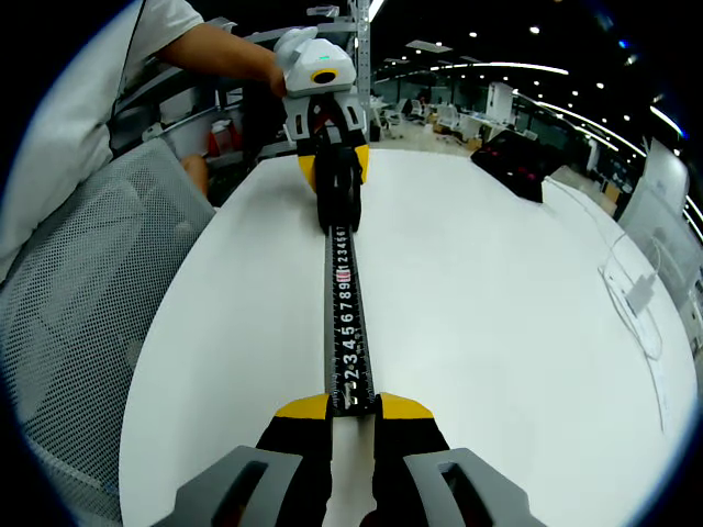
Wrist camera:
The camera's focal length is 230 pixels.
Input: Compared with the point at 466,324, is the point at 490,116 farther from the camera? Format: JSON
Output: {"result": true}
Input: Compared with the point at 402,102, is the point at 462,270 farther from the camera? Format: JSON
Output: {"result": false}
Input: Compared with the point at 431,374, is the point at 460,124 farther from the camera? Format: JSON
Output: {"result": true}
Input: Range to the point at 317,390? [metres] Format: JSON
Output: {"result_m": 0.126}
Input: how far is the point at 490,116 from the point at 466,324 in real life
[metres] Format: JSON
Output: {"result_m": 5.734}
